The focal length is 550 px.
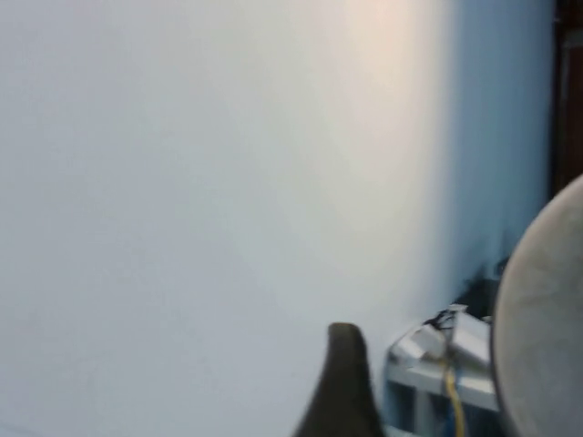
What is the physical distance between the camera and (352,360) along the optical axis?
9.3 cm

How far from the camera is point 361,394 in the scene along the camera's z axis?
0.083 metres

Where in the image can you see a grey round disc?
[547, 319]
